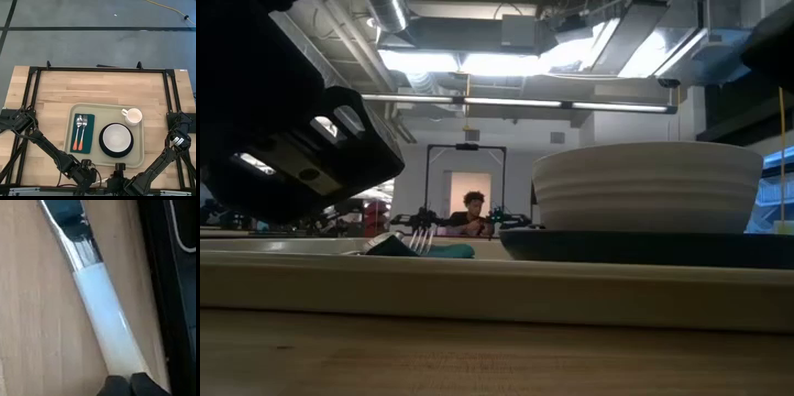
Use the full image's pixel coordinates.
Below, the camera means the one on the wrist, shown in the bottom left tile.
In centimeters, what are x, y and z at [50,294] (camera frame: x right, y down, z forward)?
(-1.4, -0.1, 10.9)

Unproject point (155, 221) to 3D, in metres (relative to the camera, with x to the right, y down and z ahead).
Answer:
(0.017, -0.023, 0.120)

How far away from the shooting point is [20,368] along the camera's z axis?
0.338 feet

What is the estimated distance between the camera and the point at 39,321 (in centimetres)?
10.7

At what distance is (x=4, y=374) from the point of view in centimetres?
10.2

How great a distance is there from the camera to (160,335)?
0.118 meters

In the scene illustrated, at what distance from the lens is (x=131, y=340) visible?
11.2 centimetres

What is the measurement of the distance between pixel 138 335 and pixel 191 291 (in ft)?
0.066

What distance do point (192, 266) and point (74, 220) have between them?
0.037 metres

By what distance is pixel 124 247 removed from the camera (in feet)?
0.396

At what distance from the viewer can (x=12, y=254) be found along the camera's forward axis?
10.8cm

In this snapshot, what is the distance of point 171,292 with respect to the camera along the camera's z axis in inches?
4.52

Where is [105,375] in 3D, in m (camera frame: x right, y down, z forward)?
(0.002, 0.023, 0.111)

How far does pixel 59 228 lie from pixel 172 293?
3.8 centimetres

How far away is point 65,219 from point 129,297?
0.030 meters

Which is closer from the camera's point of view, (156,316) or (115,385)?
(115,385)

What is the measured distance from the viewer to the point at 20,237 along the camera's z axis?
0.110 m

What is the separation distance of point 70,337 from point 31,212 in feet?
0.125

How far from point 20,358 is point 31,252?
0.030 metres
